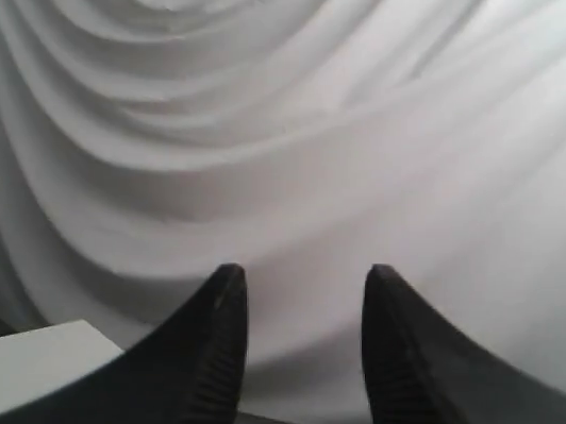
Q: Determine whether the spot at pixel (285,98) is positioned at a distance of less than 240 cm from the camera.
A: Yes.
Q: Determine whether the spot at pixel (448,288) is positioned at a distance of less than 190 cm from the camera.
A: Yes.
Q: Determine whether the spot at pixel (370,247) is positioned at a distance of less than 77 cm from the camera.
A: No.
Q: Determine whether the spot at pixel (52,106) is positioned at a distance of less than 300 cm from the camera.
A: Yes.
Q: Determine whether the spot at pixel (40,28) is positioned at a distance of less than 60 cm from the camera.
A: No.
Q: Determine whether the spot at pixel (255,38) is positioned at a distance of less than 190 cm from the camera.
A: Yes.
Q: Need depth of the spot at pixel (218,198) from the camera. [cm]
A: 125.5 cm.
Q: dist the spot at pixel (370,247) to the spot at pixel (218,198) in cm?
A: 39.0 cm.
